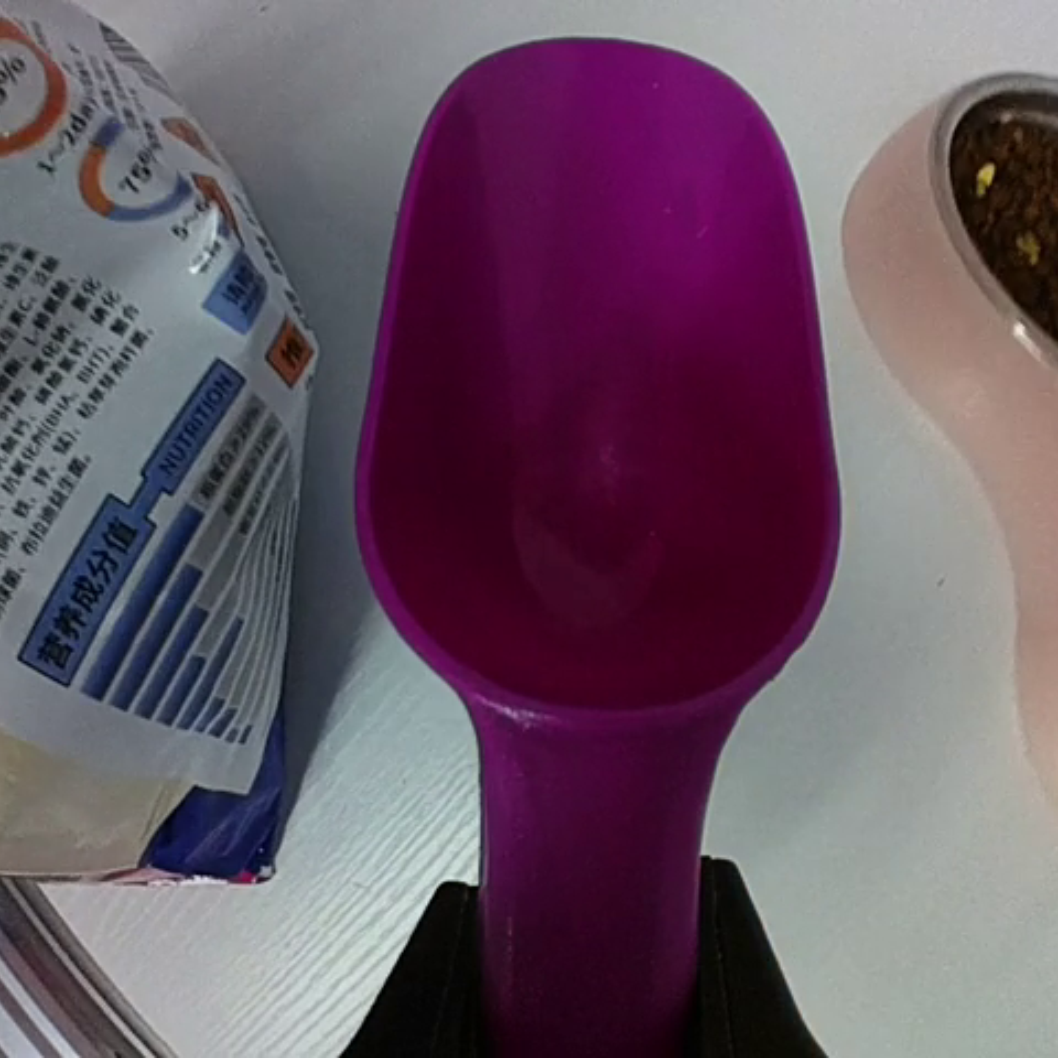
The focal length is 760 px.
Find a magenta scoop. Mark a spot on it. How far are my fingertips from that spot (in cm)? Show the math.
Where the fingertips would meet: at (553, 916), depth ≈ 9.3 cm
Magenta scoop: at (596, 439), depth ≈ 11.8 cm
Forward = object depth - fingertip depth = 11.8 - 9.3 = 2.5 cm
Right of the fingertips ≈ 0.7 cm
Down from the fingertips ≈ -6.6 cm
Distance = sqrt(forward^2 + right^2 + down^2) = sqrt(2.5^2 + 0.7^2 + (-6.6)^2) = 7.1 cm
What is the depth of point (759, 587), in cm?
8.6
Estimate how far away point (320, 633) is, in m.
0.236
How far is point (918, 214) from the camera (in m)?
0.208
